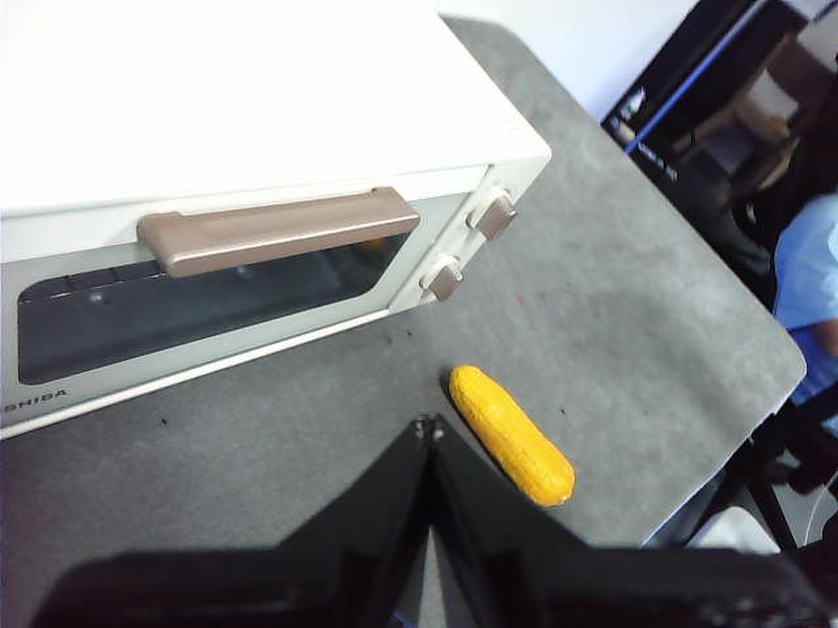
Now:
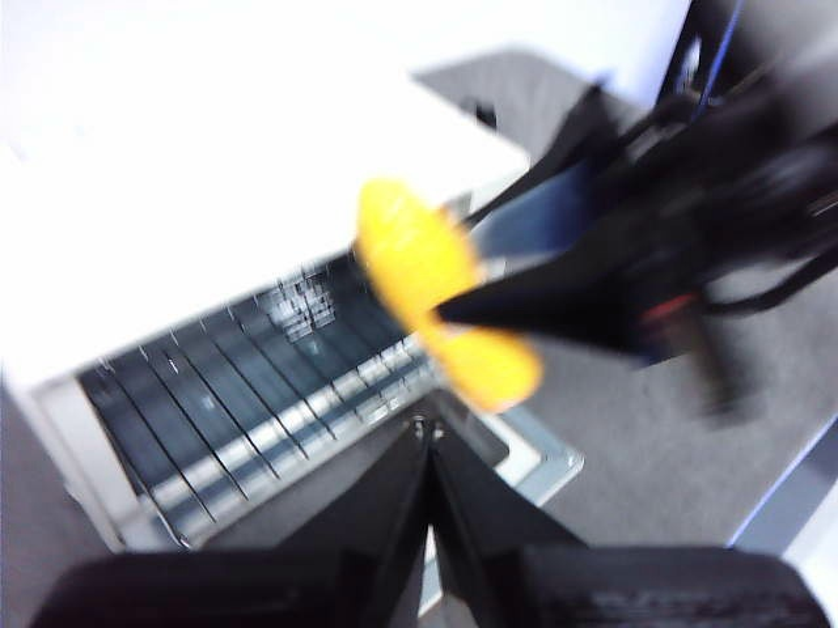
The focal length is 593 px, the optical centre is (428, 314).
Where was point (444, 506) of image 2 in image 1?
on the gripper
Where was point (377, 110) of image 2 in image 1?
[406, 30]
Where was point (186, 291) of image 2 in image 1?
[149, 166]
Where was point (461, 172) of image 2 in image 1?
[487, 138]
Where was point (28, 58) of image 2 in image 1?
out of view
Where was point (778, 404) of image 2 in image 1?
[663, 459]
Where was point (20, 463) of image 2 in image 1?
out of view
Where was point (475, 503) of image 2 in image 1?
on the gripper
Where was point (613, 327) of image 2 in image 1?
moved
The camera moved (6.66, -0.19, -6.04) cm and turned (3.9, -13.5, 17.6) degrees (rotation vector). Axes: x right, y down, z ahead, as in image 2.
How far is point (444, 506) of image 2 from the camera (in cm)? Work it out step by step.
Match in image 1: it moves with the camera, so can't triangulate
Depth by eye: about 9.9 cm
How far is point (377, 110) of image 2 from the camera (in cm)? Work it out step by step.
Match in image 1: (406, 30)
Lens distortion: small
With the camera's turn undone = (406, 30) rotated by (-3.9, 13.5, -17.6) degrees = (466, 75)
Shift in x = 466 - 377 = 89 px
Pixels from centre = 466 - 428 = 38 px
Depth = (focal length * move right - pixels from centre * move ahead) / shift = (593 * 6.66 - 38 * (-6.04)) / 89 = (3949.38 - (-229.52)) / 89 = 4178.9 / 89 = 47.0 cm
